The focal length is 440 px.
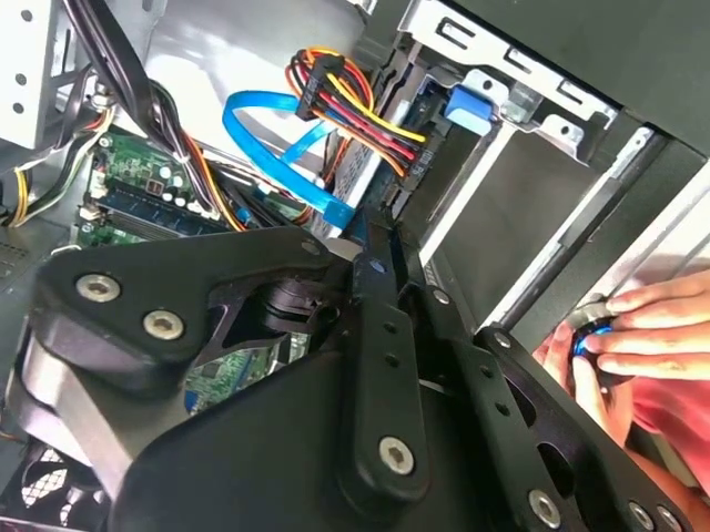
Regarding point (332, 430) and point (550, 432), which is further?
point (550, 432)

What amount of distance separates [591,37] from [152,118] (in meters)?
0.201

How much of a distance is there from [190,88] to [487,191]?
0.695ft

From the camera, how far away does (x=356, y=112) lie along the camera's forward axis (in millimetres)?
161

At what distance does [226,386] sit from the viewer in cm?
42.4

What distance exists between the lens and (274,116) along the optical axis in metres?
0.312

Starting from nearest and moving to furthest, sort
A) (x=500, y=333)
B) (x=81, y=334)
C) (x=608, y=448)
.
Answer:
(x=81, y=334) → (x=608, y=448) → (x=500, y=333)

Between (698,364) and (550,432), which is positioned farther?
(698,364)

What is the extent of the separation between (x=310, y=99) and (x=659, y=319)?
13.59 inches

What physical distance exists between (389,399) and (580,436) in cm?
4.9

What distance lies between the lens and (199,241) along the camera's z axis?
91 mm

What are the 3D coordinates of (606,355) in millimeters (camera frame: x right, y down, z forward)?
(218, 79, 376)

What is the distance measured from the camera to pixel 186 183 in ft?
1.029

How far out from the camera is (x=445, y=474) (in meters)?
0.071

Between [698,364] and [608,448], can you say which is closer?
[608,448]

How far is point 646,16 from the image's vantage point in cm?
13.2

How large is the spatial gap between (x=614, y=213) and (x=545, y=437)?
0.344 feet

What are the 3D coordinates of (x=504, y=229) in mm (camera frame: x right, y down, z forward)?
(85, -19, 248)

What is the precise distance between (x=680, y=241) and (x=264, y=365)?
14.63 inches

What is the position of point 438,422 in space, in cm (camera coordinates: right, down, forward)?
(1.6, 3.0, 8.2)

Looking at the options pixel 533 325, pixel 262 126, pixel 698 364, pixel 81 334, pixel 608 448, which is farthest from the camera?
pixel 698 364

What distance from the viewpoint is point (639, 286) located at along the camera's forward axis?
40.7 centimetres

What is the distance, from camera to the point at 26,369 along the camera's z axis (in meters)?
0.070
